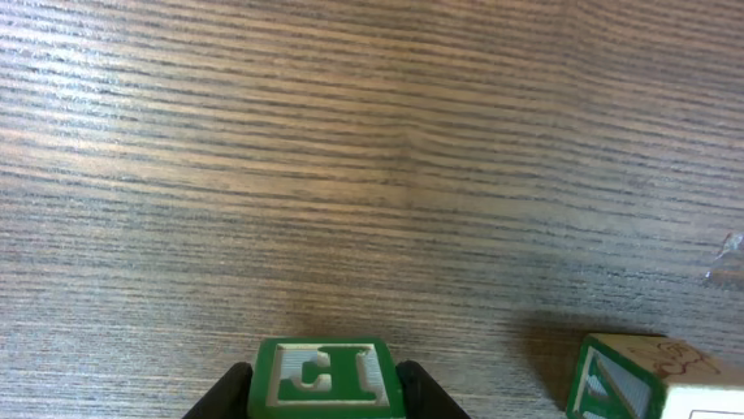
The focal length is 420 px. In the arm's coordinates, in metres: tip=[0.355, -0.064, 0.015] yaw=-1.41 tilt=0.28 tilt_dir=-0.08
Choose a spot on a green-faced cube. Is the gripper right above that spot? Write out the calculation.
Green-faced cube: at (656, 404)
Going straight down, the gripper lands at: (325, 384)
Gap right in the picture ≈ 0.080 m
Gap up in the picture ≈ -0.007 m
Picture right, in the arm's axes = (cos(yaw), sin(yaw)) = (cos(-1.41), sin(-1.41)) = (0.160, -0.987)
Picture up, in the arm's axes = (-sin(yaw), cos(yaw)) = (0.987, 0.160)
Move = gap right × picture right + gap up × picture up = 0.080 × (0.160, -0.987) + (-0.007) × (0.987, 0.160) = (0.006, -0.080) m
New position = tip + move = (0.355, -0.064) + (0.006, -0.080) = (0.361, -0.144) m
Length of the move = √(0.006² + (-0.080)²) = 0.080 m
Lined up (within 0.02 m)? 0.080 ≥ 0.02, so no
